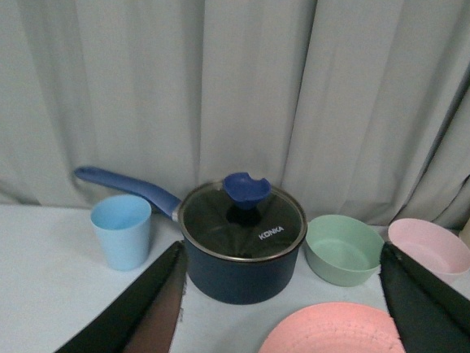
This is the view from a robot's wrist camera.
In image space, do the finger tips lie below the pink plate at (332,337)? No.
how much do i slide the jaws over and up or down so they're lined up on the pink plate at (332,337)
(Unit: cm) 9 centimeters to the right and 28 centimeters down.
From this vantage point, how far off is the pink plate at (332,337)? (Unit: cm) Around 37 centimeters.
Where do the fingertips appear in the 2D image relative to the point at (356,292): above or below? Above.
